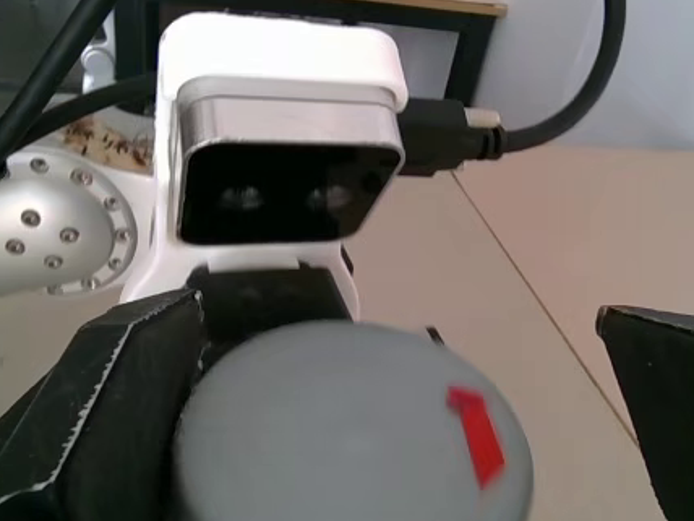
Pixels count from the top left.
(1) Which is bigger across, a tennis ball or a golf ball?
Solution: A tennis ball is bigger across than a golf ball.
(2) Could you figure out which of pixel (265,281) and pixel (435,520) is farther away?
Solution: pixel (265,281)
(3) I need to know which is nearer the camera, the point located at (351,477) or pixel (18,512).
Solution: pixel (18,512)
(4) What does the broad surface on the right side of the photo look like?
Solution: Smooth, pale beige, with a thin dark seam
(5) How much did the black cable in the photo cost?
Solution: I can't tell what the cable cost from a photo.
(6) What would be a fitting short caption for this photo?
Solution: Robot gripper beside a round grey object
